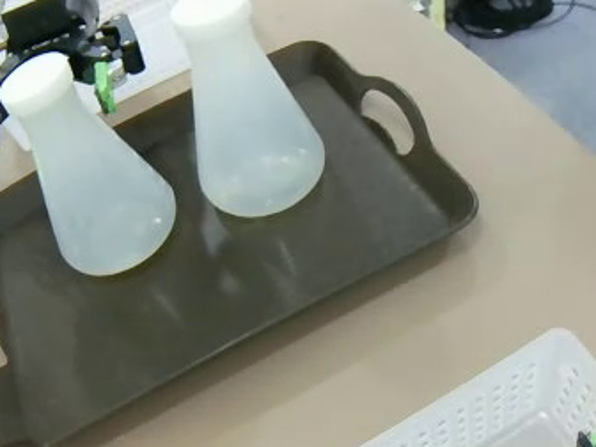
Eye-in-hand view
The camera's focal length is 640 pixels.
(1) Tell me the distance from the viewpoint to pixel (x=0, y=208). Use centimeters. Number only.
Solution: 57
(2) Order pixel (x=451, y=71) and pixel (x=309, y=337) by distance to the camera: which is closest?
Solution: pixel (x=309, y=337)
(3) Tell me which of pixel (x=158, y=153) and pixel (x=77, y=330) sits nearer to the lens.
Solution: pixel (x=77, y=330)
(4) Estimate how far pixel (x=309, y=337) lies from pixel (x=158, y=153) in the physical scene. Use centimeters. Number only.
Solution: 25
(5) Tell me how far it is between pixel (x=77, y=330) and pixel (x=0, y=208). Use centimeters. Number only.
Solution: 18
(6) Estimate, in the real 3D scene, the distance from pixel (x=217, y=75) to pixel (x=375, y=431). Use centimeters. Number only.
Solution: 26
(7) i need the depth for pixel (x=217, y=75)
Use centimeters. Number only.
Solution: 43
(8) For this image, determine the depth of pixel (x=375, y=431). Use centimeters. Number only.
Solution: 38
